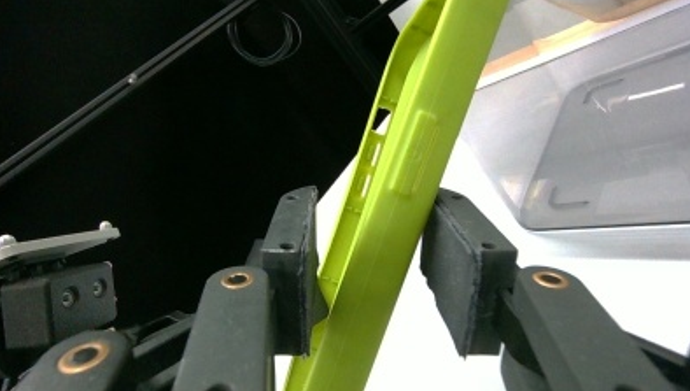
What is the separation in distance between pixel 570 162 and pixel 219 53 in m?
1.30

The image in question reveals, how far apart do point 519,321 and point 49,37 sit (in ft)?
4.34

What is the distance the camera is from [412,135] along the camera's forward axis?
0.291ft

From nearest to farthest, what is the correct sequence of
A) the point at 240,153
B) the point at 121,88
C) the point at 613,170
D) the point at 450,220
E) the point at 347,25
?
the point at 450,220, the point at 613,170, the point at 121,88, the point at 240,153, the point at 347,25

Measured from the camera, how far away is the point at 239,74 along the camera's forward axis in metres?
1.31

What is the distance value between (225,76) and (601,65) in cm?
129.0

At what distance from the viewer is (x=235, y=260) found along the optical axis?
1.24 meters

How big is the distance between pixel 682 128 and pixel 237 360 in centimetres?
17.3

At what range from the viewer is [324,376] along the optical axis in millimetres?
100

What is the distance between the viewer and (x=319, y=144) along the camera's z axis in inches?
56.80

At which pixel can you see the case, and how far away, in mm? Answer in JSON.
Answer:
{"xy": [386, 204], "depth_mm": 91}

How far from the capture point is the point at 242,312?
0.06 meters

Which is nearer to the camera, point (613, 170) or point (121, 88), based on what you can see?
point (613, 170)

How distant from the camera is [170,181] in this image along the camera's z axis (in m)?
1.14

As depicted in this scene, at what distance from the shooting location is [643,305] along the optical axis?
15.7cm

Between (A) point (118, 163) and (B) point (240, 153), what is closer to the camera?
(A) point (118, 163)

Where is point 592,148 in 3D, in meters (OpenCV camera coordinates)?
(0.108, -0.021, 0.167)

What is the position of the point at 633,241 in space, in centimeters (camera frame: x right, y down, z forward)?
(13.5, 2.1, 18.0)
